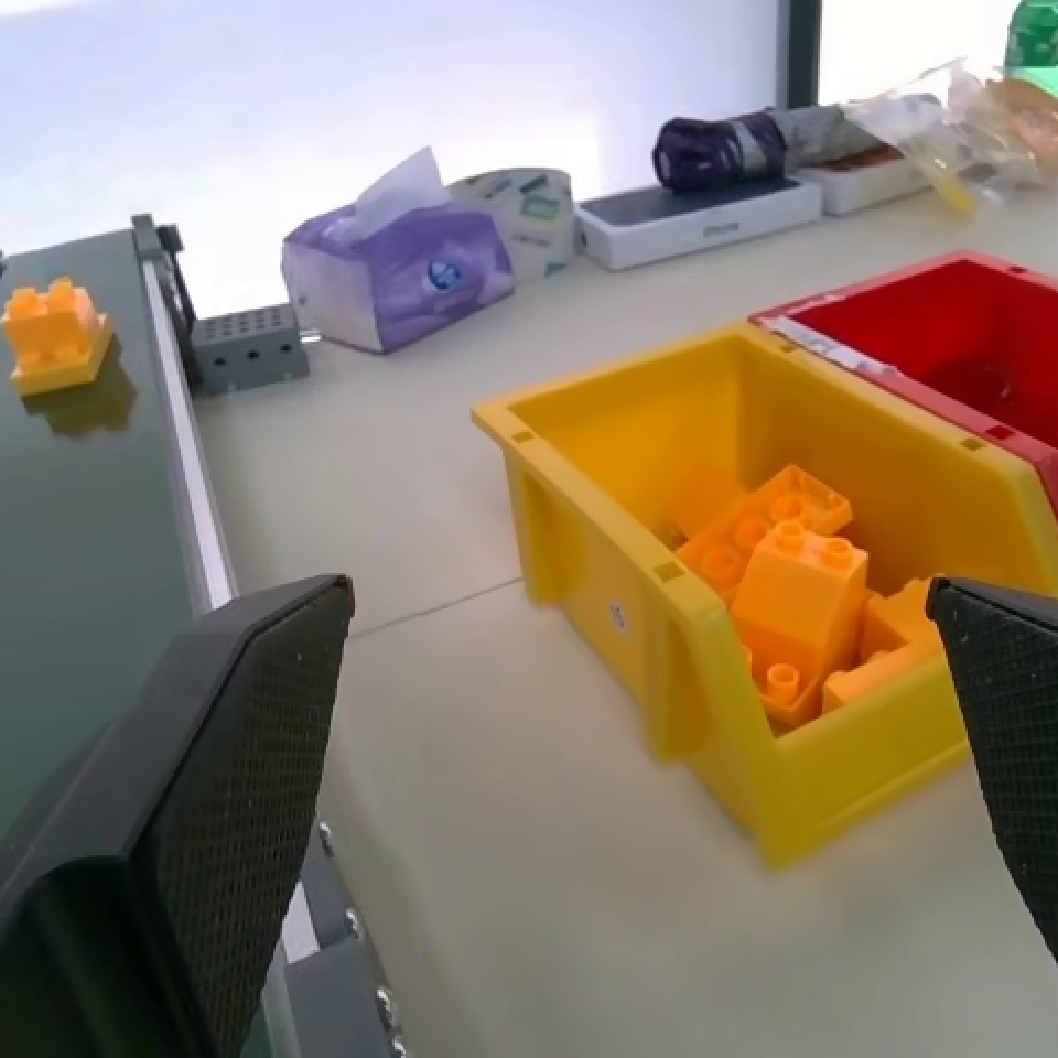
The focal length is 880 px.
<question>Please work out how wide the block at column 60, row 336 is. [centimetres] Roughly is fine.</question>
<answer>The block at column 60, row 336: about 5 cm.</answer>
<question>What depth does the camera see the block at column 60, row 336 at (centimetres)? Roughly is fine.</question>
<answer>Approximately 39 cm.</answer>
